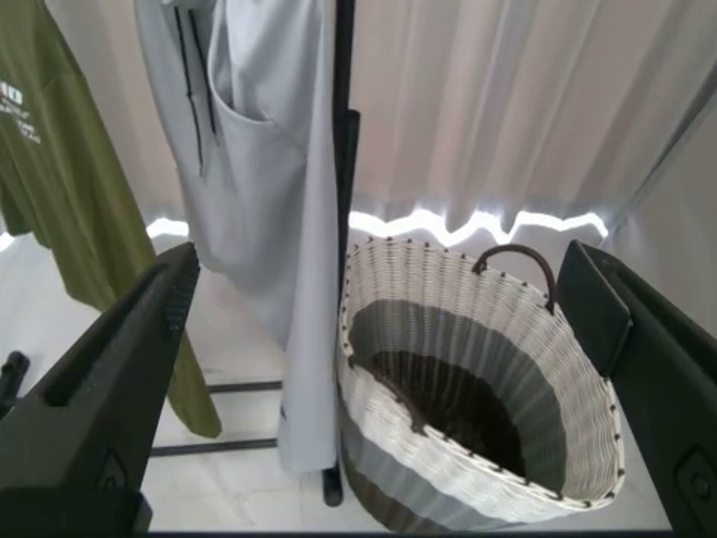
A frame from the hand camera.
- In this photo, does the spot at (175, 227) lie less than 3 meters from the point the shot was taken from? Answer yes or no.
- Yes
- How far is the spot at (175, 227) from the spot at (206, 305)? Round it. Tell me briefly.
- 0.3 meters or so.
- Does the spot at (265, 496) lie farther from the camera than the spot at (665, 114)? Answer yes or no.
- No
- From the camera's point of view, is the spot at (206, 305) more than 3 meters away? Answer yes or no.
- No
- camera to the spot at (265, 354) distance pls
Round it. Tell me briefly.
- 1.2 meters from the camera.
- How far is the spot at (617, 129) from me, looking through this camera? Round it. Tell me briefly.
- 1.4 meters from the camera.
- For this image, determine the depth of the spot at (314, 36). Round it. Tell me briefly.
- Depth: 0.4 meters.
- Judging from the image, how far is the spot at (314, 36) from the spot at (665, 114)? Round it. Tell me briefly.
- I'd say 1.4 meters.
